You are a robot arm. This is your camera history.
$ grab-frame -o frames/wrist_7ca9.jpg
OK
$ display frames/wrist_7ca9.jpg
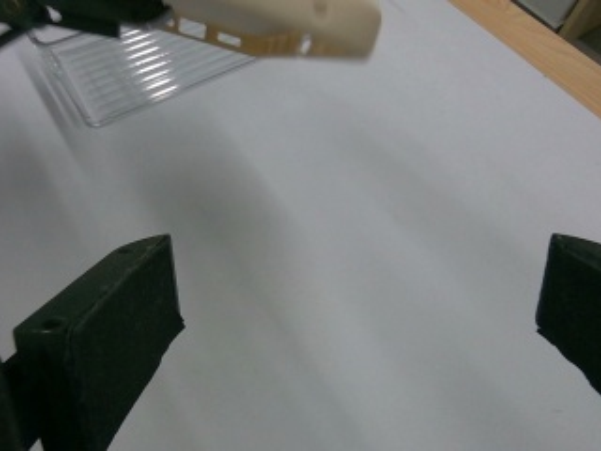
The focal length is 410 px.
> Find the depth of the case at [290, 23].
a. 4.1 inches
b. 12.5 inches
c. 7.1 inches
c.
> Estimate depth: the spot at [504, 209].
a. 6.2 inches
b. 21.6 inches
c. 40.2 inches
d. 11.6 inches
d.
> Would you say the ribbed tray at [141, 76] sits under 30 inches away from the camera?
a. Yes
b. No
a.
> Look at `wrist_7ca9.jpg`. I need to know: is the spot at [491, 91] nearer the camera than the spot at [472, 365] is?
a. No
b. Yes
a.
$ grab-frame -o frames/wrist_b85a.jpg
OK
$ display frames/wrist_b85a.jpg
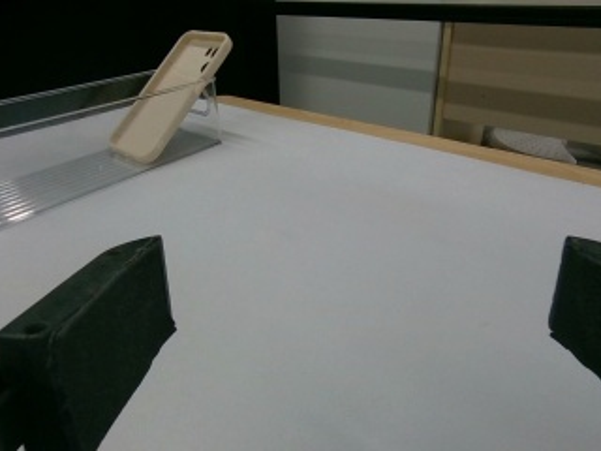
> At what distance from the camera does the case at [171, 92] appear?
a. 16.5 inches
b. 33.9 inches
a.
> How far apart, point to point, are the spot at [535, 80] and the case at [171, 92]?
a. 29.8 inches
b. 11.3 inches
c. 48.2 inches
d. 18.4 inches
c.
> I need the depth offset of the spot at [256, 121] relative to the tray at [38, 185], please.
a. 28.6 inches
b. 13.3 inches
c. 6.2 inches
c.
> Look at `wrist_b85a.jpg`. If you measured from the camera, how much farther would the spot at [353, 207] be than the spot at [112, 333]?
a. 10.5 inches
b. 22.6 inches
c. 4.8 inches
a.
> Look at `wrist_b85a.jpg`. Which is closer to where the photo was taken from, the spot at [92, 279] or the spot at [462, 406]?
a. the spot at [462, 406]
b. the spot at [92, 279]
b.
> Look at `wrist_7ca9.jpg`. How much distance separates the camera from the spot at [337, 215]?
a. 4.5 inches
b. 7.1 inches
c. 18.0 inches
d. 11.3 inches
d.
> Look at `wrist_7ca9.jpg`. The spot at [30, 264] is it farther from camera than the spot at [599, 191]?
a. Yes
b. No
b.
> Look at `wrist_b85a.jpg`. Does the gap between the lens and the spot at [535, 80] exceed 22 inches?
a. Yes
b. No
a.
